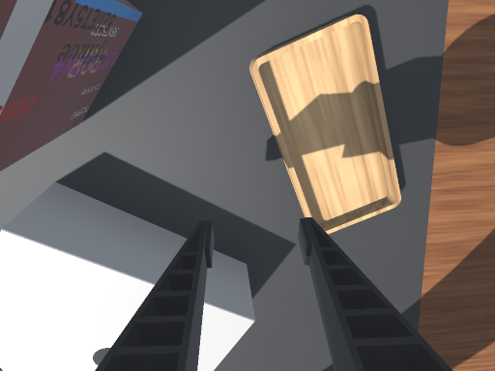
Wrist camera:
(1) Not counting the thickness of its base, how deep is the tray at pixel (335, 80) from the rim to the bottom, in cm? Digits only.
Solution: 1.1
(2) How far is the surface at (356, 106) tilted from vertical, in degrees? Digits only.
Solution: 90
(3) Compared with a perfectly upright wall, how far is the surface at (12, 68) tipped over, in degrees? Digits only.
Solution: 0
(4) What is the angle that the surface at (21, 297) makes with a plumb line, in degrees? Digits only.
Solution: 90
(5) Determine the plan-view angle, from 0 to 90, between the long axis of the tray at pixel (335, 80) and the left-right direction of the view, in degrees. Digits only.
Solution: 68
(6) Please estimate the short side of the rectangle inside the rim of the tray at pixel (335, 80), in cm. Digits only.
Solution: 5.9
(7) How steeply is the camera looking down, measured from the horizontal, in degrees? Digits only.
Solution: 64
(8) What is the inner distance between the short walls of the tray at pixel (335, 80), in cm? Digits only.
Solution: 12.0
